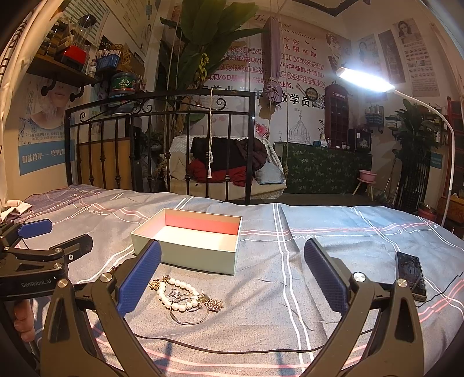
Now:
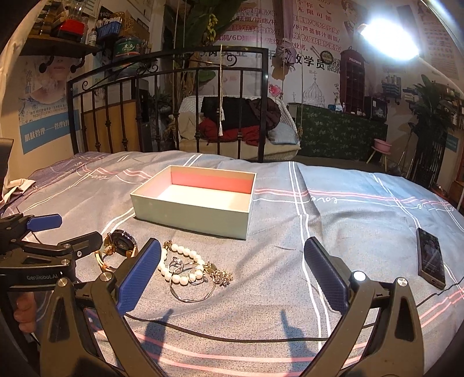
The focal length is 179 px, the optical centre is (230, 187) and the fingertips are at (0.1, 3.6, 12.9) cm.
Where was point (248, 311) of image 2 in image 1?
[237, 330]
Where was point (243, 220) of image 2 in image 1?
[231, 258]
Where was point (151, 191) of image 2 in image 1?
[148, 231]
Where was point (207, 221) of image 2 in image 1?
[199, 259]
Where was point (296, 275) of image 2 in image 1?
[277, 303]
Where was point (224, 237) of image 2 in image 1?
[214, 273]
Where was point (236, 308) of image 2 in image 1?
[227, 328]
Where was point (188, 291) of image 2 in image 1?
[186, 316]
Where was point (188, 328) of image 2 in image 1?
[188, 343]
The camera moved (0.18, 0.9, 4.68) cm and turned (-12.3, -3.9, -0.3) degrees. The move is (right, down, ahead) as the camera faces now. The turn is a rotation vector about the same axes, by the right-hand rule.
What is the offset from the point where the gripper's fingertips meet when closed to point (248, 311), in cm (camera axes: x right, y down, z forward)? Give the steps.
In image 1: (237, 330)
Lens distortion: too large to triangulate
Depth by eye ≈ 13.9 cm
Right of the camera ≈ 1.7 cm
Down from the camera ≈ 11.7 cm
From the fingertips = (right, down, depth) - fingertips = (1.7, 11.7, 13.9) - (0.1, 3.6, 12.9) = (1.6, 8.1, 1.0) cm
Between the fingers? no
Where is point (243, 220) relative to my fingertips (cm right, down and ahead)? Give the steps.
In image 1: (231, 258)
Lens distortion: small
Corrected for the turn = (231, 258) rotated by (12.3, 3.9, 0.3) degrees = (243, 217)
Shift in y = 217 - 220 = -3 px, too small to triangulate
Depth by eye ≈ 24.1 cm
Right of the camera = (x - centre x) * depth / focal length = (243 - 230) * 24.1 / 179 = 1.8 cm
Down from the camera = (y - centre y) * depth / focal length = (220 - 187) * 24.1 / 179 = 4.4 cm
From the fingertips = (right, down, depth) - fingertips = (1.8, 4.4, 24.1) - (0.1, 3.6, 12.9) = (1.7, 0.8, 11.2) cm
Between the fingers? no
